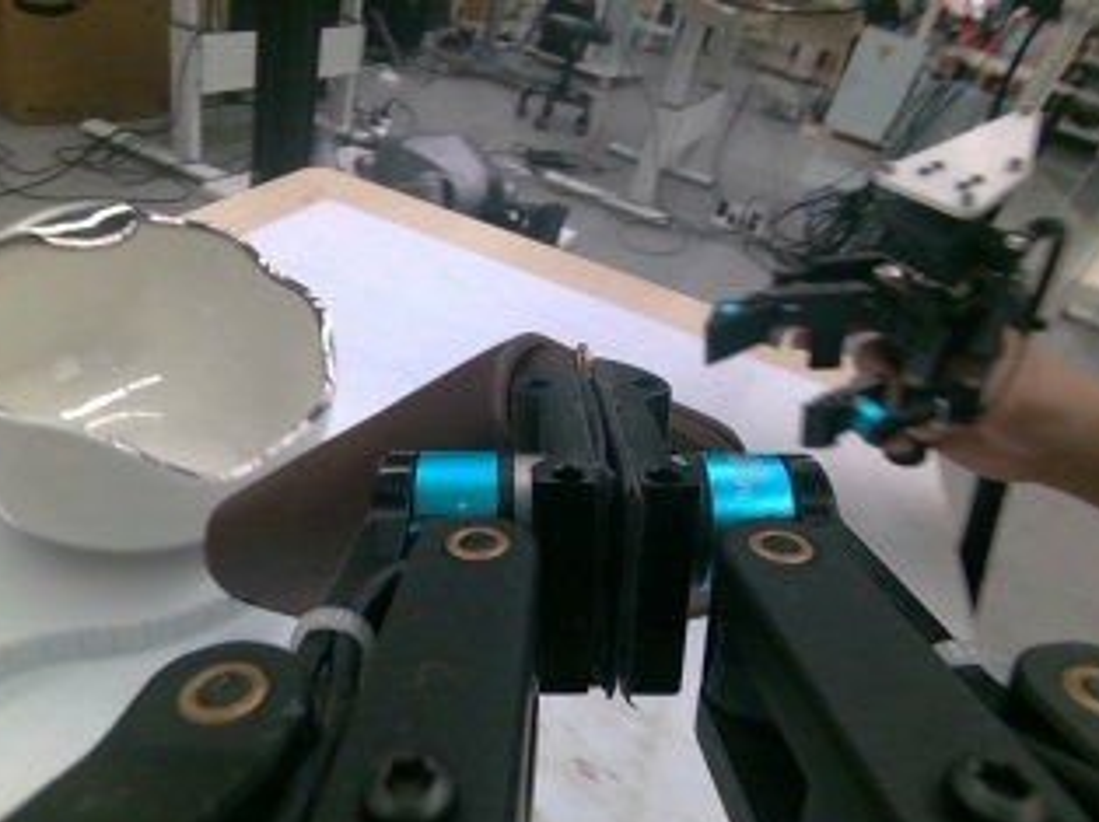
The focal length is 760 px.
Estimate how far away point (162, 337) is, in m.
0.322
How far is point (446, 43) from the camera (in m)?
3.568
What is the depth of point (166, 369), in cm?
32.7
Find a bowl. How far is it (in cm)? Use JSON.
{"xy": [127, 383], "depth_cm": 32.0}
